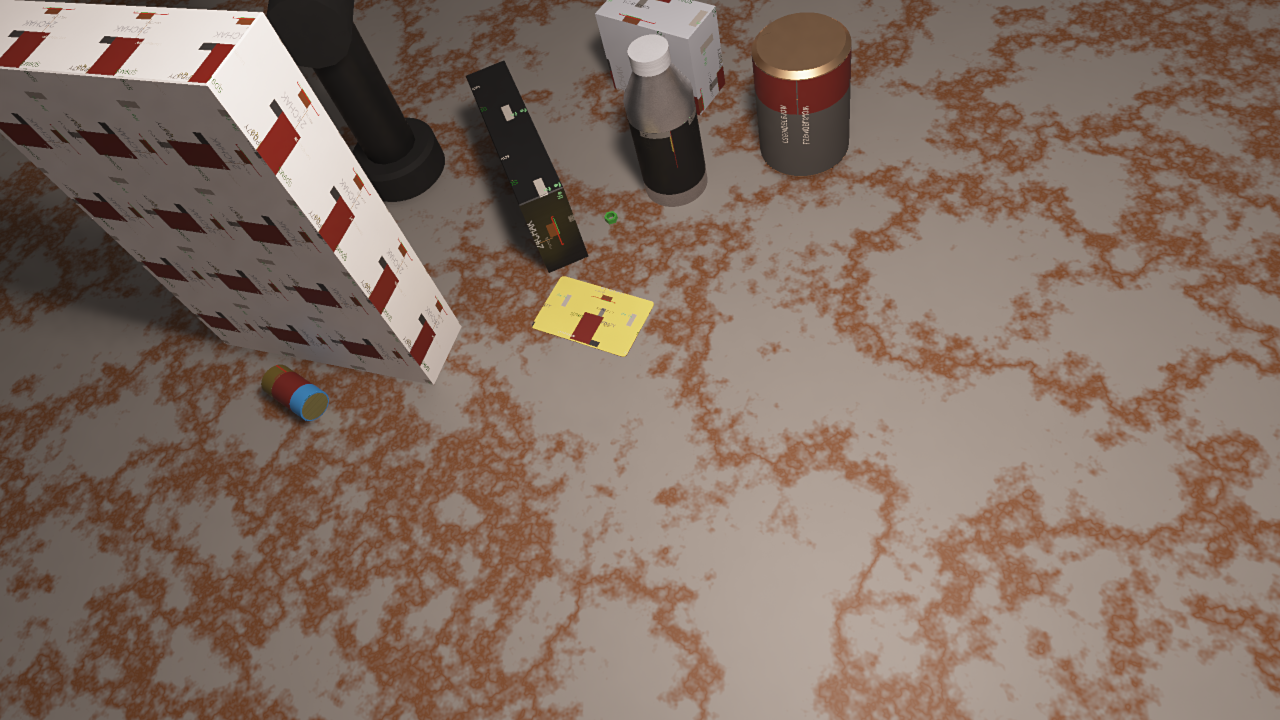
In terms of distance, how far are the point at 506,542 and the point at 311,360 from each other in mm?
247

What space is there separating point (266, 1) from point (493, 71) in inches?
17.82

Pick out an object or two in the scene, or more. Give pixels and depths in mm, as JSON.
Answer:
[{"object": "bottle", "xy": [664, 124], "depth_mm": 659}, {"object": "box", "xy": [220, 179], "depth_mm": 510}]

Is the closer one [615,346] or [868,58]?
[615,346]

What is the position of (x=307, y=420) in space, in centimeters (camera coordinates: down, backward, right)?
(4.7, -67.8, -25.8)

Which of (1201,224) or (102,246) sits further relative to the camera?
(102,246)

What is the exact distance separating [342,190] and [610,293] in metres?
0.230

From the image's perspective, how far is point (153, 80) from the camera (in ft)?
1.461

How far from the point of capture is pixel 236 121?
456mm

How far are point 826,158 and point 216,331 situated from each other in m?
0.523

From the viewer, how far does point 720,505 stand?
588 millimetres

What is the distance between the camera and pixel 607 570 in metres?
0.578

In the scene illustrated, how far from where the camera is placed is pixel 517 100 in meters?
0.715

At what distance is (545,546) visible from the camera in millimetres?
595

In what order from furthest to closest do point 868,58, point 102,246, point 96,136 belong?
point 102,246 > point 868,58 > point 96,136

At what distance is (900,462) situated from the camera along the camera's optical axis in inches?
22.86

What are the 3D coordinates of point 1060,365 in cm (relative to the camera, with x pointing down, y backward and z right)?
(0.4, -59.6, 28.7)

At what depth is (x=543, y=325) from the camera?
2.277 feet
